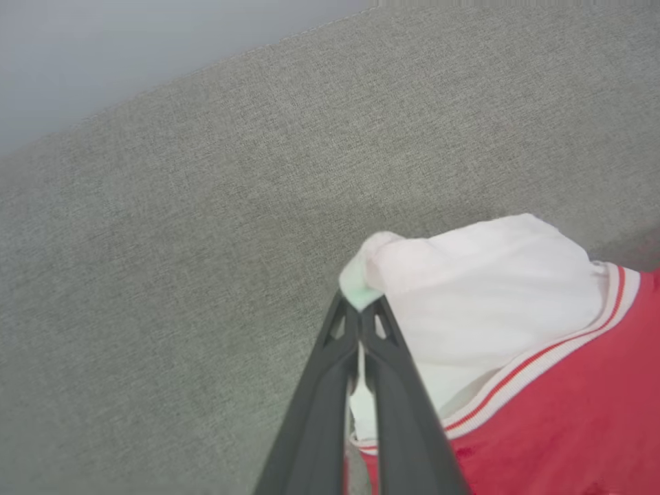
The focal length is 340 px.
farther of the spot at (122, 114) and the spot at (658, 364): The spot at (122, 114).
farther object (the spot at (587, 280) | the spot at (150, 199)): The spot at (150, 199).
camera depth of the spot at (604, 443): 16.7 centimeters.
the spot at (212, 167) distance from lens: 20.6 centimeters.
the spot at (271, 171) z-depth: 20.3 centimeters.
